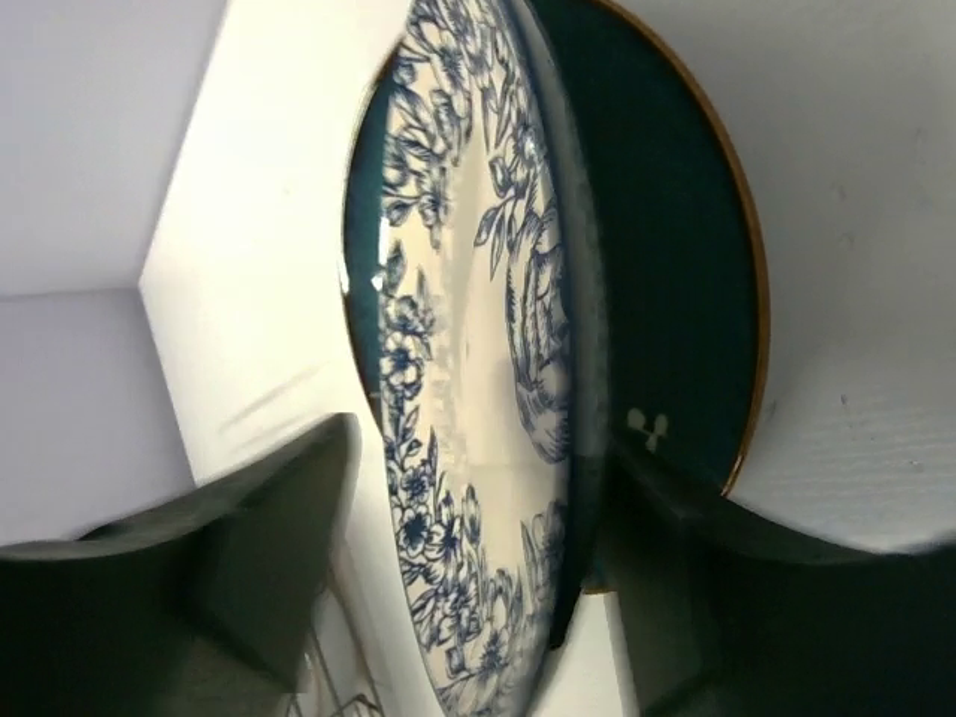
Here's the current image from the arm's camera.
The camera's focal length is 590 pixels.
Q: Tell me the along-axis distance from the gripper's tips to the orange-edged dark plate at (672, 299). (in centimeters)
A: About 3.5 centimeters.
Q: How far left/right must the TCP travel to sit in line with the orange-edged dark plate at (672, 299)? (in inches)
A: Right by 2.2 inches.
